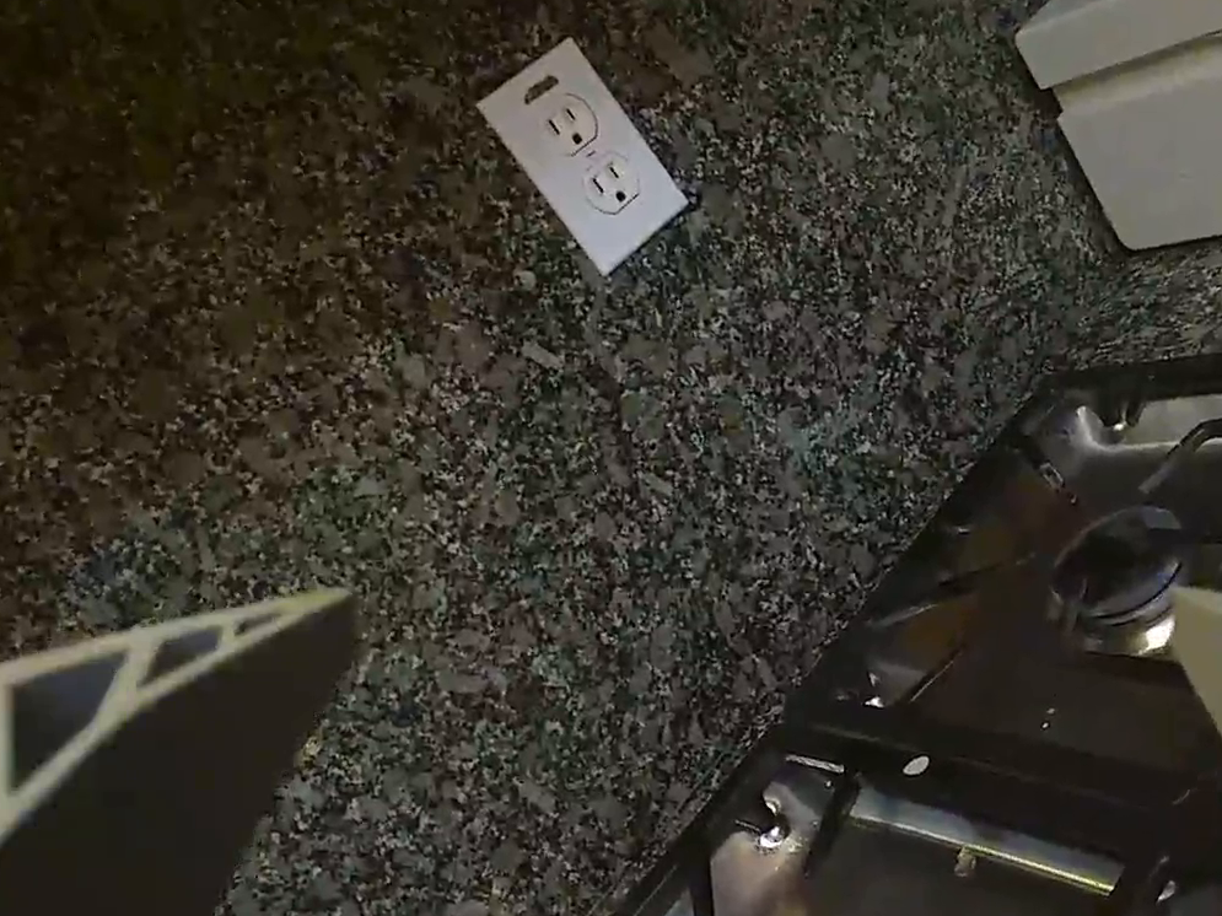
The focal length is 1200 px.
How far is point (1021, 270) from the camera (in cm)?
80.9
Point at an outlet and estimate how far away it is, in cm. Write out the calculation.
Pixel: (560, 124)
Edges: (523, 71), (647, 238)
Apparent span = √((647 − 523)² + (238 − 71)²) = 208 px
True span ≈ 11.1 cm
Distance = focal length × true span / apparent span = 1200 × 11.1 / 208 = 64.0 cm
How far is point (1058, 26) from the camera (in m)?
0.781
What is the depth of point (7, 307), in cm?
48.3
